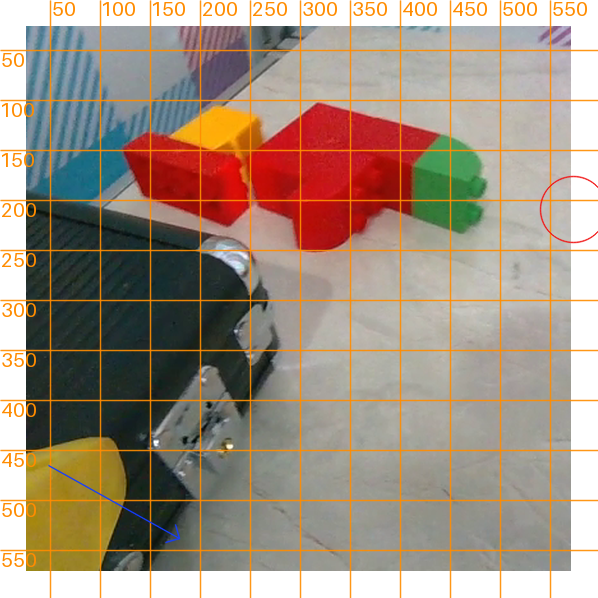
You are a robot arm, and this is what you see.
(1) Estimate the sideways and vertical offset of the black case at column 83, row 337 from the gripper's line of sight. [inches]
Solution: left: 2.9 inches, up: 0.0 inches
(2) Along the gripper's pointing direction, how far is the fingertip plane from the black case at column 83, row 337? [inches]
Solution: 1.6 inches
